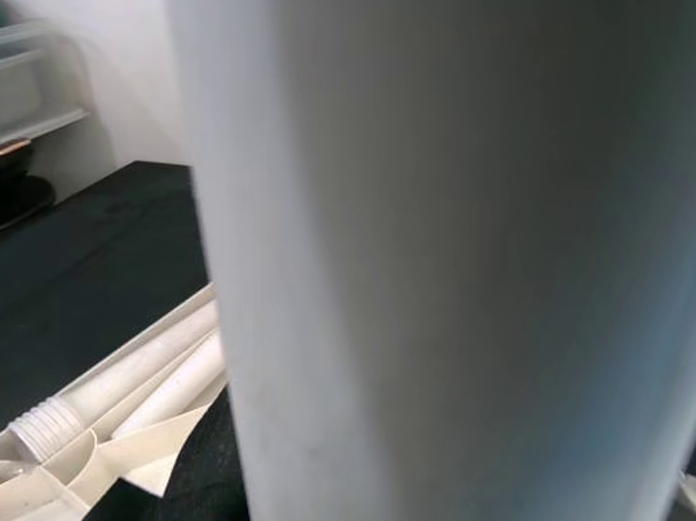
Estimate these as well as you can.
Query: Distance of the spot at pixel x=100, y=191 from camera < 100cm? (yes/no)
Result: yes
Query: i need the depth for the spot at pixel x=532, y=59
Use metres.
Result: 0.045m
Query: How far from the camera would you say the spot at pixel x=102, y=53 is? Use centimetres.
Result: 80.8cm
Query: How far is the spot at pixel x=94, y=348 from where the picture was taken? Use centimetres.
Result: 46.9cm
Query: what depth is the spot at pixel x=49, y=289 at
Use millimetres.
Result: 562mm
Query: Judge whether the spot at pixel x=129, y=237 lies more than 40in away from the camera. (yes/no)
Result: no
